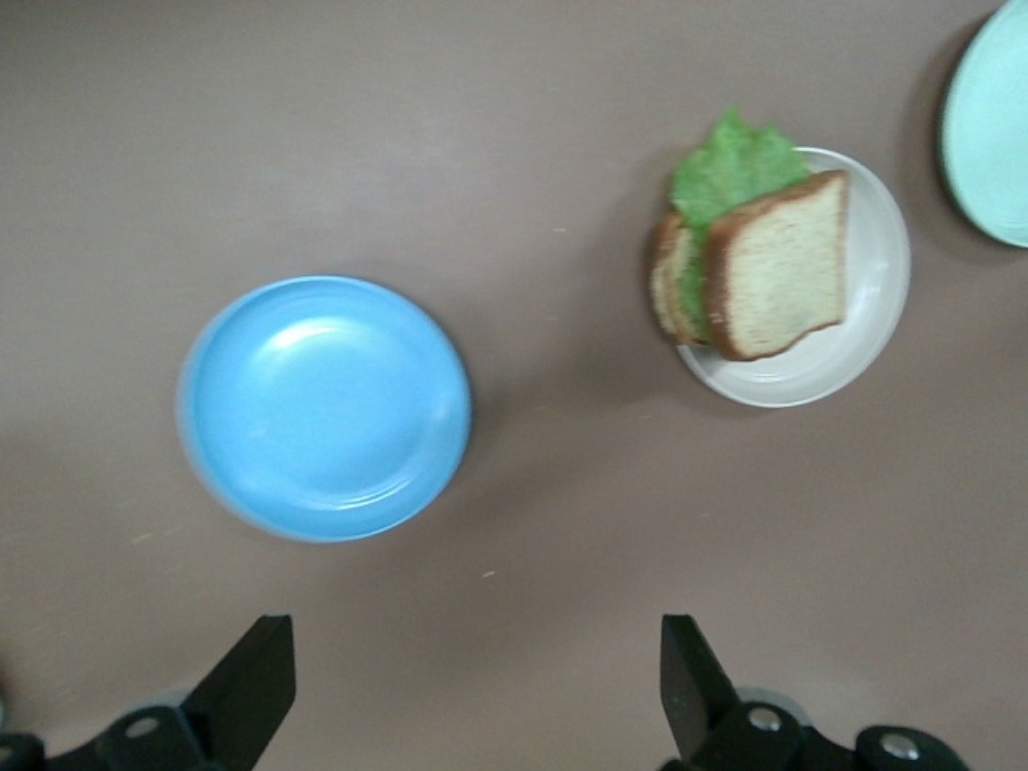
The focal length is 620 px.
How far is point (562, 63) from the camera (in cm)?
44.1
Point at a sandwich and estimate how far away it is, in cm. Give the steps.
Position in the image: (747, 272)
Endpoints: (657, 232), (845, 238)
Apparent span = √((845 − 657)² + (238 − 232)²) = 188 px
Actual span ≈ 13.4 cm
Distance = focal length × actual span / apparent span = 620 × 13.4 / 188 = 44.2 cm
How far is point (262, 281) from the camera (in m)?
0.44
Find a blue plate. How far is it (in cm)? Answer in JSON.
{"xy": [987, 103], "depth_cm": 48.4}
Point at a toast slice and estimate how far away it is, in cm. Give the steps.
Position in the image: (776, 249)
Endpoints: (775, 193), (775, 354)
Apparent span = 354 − 193 = 161 px
Actual span ≈ 10.9 cm
Distance = focal length × actual span / apparent span = 620 × 10.9 / 161 = 42.0 cm
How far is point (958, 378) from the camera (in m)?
0.55
